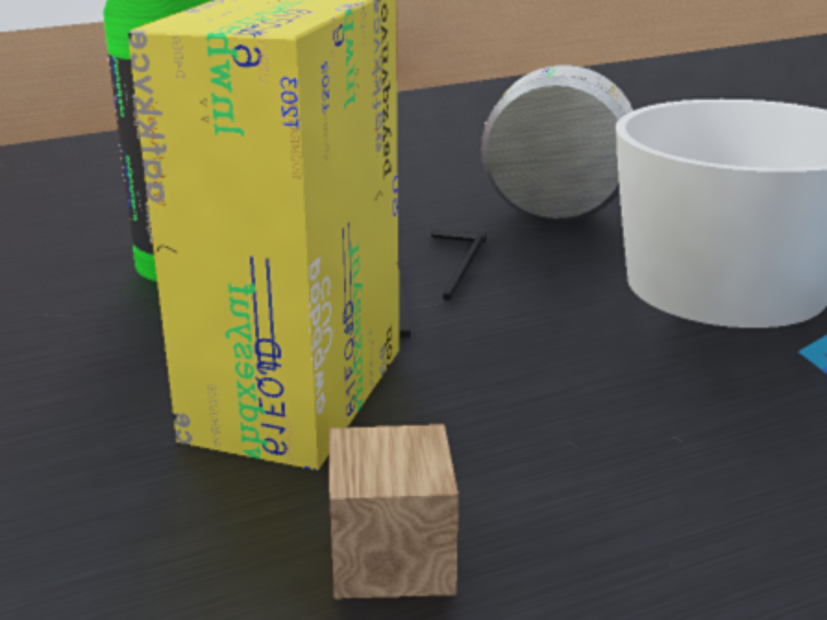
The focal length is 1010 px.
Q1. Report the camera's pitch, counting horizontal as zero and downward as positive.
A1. Approx. 26°

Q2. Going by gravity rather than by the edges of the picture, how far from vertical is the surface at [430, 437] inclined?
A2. Approx. 90°

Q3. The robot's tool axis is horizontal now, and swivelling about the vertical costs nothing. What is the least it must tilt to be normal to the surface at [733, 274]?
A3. Approx. 9°

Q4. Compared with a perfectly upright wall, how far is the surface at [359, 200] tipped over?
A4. Approx. 0°

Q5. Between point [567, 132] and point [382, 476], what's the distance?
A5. Approx. 0.31 meters

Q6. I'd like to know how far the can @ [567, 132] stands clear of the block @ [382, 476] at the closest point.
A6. Approx. 0.28 meters

